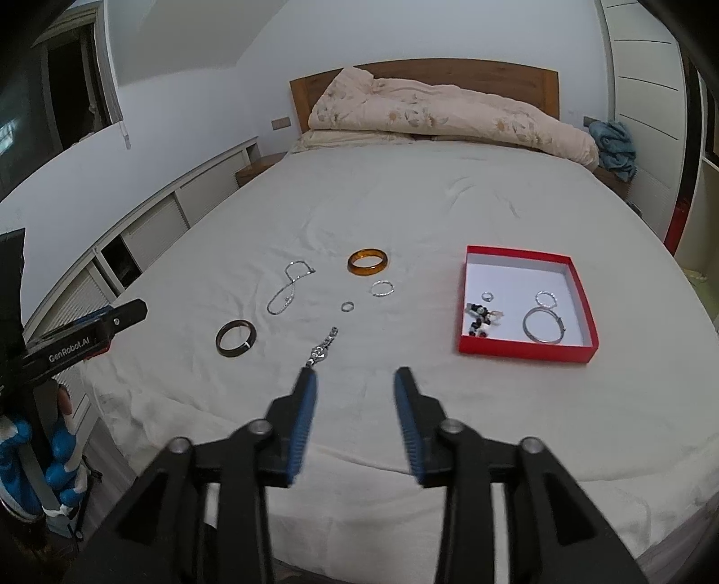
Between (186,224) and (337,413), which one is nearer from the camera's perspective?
(337,413)

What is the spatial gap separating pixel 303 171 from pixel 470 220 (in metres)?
0.820

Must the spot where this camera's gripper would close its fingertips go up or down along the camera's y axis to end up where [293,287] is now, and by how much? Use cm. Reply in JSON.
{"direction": "up", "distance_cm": 6.5}

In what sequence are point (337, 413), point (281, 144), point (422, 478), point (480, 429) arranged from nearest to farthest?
1. point (422, 478)
2. point (480, 429)
3. point (337, 413)
4. point (281, 144)

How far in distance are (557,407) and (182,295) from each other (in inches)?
29.01

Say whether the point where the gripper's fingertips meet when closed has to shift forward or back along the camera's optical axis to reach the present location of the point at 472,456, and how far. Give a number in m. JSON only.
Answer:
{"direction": "back", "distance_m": 0.065}

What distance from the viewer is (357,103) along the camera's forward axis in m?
1.285

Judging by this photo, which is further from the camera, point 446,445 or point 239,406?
point 239,406

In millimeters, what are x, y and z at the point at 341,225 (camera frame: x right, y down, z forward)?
(-34, -186, 648)

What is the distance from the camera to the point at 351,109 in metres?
1.275

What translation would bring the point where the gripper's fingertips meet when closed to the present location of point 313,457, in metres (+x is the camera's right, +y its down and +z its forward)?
(-0.048, 0.136, 0.141)

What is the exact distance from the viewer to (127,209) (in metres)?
1.009

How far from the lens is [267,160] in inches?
73.12

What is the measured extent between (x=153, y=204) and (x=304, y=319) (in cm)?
139.9

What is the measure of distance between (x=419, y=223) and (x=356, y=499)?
55.3 centimetres

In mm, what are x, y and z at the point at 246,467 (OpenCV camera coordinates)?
(-30, 45, 61)

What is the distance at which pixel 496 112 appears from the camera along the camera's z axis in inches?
39.96

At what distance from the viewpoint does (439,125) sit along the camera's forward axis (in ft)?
3.680

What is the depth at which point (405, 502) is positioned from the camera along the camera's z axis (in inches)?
8.54

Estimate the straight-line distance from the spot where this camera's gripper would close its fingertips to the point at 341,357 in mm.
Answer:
246

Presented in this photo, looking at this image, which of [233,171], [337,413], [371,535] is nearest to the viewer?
[371,535]

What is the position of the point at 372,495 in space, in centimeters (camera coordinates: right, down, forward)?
(1.7, 19.5, 22.9)

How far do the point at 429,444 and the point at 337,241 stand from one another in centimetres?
55.1

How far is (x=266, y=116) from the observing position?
1.734 m

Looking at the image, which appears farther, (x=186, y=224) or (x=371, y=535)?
(x=186, y=224)

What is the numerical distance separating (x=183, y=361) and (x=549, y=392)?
56.1 centimetres

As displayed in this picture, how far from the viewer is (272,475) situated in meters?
0.065
